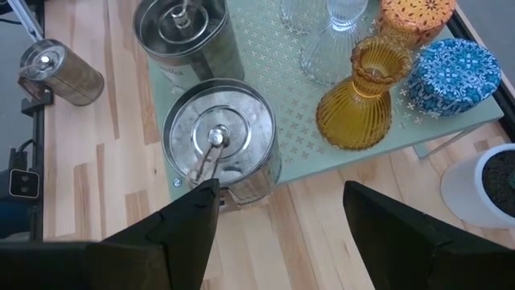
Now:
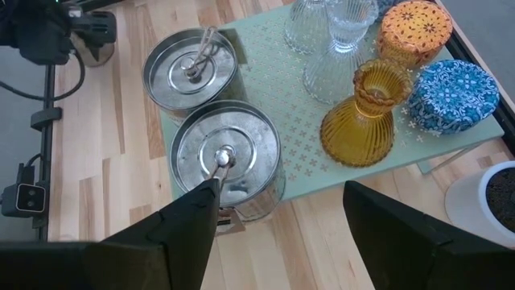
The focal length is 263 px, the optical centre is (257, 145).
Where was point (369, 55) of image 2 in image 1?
[368, 34]
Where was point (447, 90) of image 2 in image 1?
[447, 70]
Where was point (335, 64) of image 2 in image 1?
[333, 43]
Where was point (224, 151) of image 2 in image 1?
[218, 131]
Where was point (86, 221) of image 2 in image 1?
[82, 208]
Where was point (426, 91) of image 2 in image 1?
[426, 71]
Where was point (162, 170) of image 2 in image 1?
[157, 155]
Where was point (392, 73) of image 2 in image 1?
[390, 50]
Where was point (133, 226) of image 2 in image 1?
on the gripper
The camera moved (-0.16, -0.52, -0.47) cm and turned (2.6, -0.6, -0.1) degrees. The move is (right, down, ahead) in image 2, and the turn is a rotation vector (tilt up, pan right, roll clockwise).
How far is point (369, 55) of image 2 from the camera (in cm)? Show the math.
Match in image 1: (368, 34)
Lens distortion: small
Corrected for the turn = (368, 34) rotated by (-2.6, 0.6, 0.1) degrees = (369, 48)
Disparity in y = 48 - 55 = -7 px, too small to triangulate
Depth ≈ 27.0 cm
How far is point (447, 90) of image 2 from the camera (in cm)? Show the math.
Match in image 1: (447, 70)
Lens distortion: small
Corrected for the turn = (447, 70) rotated by (-2.6, 0.6, 0.1) degrees = (449, 83)
Disparity in y = 83 - 90 = -7 px, too small to triangulate
Depth ≈ 21.5 cm
